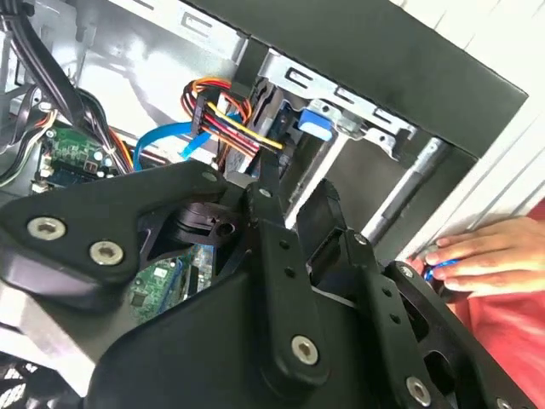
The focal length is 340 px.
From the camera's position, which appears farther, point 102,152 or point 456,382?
point 102,152

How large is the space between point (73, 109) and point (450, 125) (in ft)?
0.68

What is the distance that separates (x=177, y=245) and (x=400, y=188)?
13.2 cm

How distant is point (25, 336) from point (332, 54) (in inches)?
5.43

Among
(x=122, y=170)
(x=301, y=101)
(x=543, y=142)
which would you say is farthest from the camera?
(x=543, y=142)

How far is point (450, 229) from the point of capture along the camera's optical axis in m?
0.43

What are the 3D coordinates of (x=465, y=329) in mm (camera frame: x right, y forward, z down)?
(55, 95, 36)

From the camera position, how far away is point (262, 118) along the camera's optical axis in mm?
189

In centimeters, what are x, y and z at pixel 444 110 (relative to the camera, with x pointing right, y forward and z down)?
(8.1, 15.7, -4.3)

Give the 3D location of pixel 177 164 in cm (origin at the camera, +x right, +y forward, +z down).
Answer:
(-3.0, 10.7, -1.2)

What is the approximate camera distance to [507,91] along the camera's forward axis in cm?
15.6

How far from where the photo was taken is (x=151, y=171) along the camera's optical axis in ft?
0.32

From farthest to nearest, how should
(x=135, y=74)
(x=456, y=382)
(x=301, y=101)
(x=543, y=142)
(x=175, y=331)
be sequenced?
(x=543, y=142)
(x=135, y=74)
(x=301, y=101)
(x=456, y=382)
(x=175, y=331)

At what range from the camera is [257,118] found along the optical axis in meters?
0.22

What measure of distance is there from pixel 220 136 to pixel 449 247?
0.35 meters

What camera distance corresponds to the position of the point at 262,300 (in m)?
0.07

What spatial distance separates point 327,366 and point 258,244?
35 millimetres

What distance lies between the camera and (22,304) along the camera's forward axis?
6.3 cm

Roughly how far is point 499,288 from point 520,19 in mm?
278

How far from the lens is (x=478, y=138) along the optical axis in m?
0.17

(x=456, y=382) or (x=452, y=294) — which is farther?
(x=452, y=294)

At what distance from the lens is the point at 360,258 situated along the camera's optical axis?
111 millimetres

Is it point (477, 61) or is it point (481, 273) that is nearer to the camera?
point (477, 61)
